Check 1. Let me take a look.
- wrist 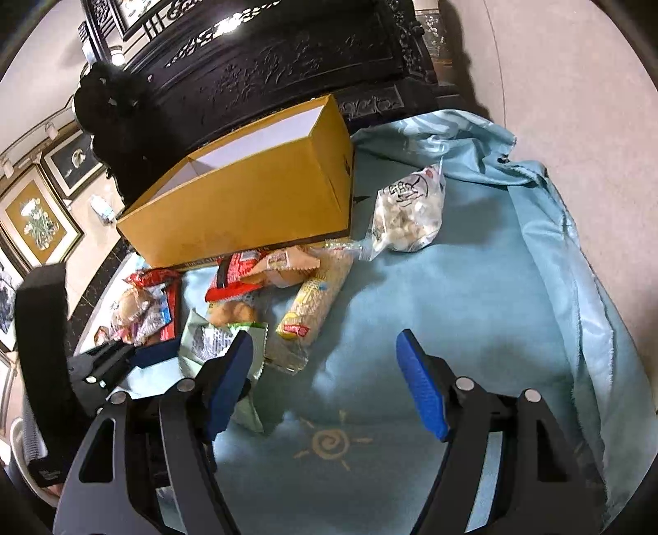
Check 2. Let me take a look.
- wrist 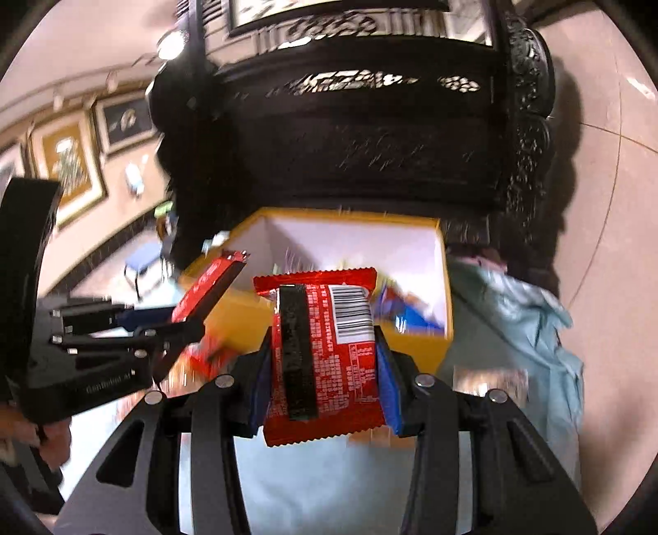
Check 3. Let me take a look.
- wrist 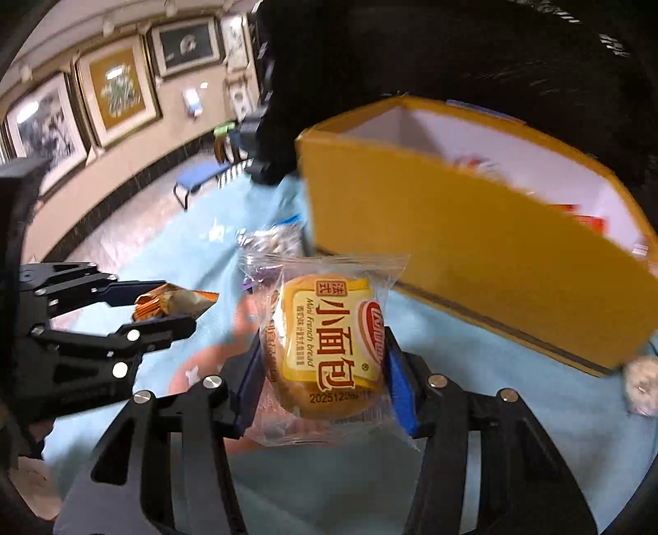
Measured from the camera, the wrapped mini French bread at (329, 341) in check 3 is 96mm away.
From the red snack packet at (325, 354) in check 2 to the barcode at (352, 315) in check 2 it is 21mm.
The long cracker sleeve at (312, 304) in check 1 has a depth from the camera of 198mm.
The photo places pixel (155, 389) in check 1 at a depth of 207mm.
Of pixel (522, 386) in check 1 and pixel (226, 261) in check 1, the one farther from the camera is pixel (226, 261) in check 1.
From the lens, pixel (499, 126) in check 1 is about 228mm away.
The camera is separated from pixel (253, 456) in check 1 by 141mm.
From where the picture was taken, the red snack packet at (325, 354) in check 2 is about 100mm away.
